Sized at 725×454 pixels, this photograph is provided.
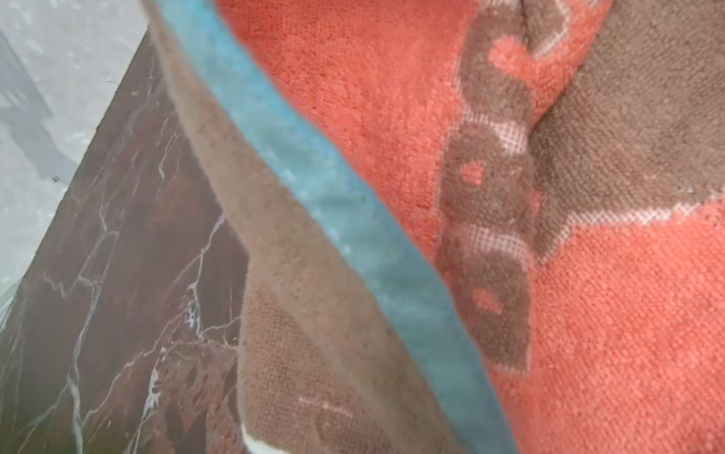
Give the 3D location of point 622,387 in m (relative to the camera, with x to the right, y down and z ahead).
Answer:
(0.062, 0.036, 0.105)

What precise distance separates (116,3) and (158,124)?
16.2cm

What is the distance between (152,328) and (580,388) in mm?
221

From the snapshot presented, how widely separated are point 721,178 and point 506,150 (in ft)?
0.177

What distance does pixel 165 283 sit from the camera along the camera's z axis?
0.279 meters

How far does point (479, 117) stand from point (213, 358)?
0.548 feet

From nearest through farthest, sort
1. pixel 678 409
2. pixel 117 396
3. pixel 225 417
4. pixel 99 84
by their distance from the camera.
pixel 678 409 < pixel 225 417 < pixel 117 396 < pixel 99 84

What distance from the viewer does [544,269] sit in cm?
12.2

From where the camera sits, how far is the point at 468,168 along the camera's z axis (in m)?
0.108

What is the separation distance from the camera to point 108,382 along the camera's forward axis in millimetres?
284

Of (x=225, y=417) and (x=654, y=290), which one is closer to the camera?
(x=654, y=290)

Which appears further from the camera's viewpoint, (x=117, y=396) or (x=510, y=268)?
(x=117, y=396)

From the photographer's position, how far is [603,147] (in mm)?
109

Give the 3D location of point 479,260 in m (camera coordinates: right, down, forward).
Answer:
(0.028, 0.007, 0.109)

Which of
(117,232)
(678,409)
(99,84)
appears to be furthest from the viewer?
(99,84)

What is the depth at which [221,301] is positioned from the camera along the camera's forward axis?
0.238m

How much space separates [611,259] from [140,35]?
0.458 metres

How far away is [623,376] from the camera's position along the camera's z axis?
0.105m

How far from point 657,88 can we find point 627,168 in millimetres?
20

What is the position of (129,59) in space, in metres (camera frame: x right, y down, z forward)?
(-0.187, -0.133, 0.464)

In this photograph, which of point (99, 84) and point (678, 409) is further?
point (99, 84)

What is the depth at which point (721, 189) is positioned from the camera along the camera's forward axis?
0.326 feet

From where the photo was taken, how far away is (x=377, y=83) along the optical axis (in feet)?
0.360
